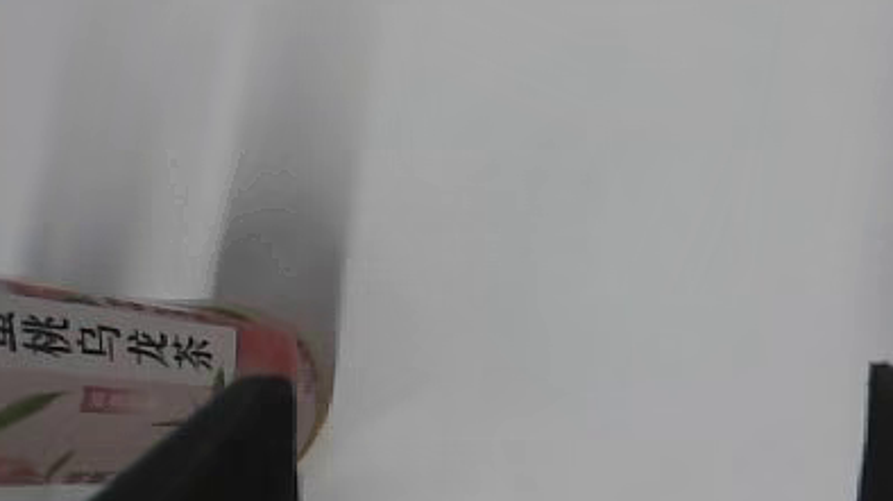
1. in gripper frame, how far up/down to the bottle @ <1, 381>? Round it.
It's 0.09 metres down in the gripper's frame.
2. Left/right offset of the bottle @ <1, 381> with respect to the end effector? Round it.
That's 0.15 metres left.
